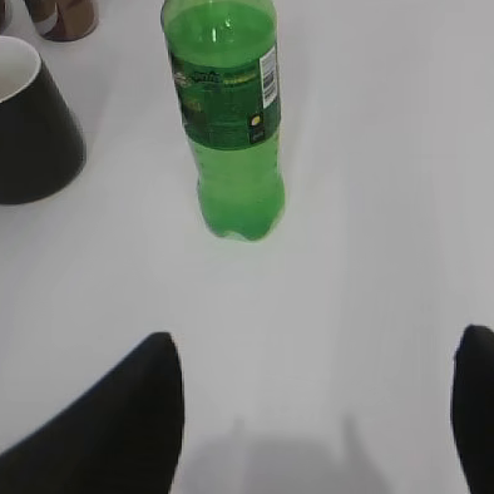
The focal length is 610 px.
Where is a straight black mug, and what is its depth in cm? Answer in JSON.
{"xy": [8, 134], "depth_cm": 38.3}
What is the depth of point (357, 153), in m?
0.470
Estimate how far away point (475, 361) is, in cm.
10.5
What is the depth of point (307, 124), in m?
0.489
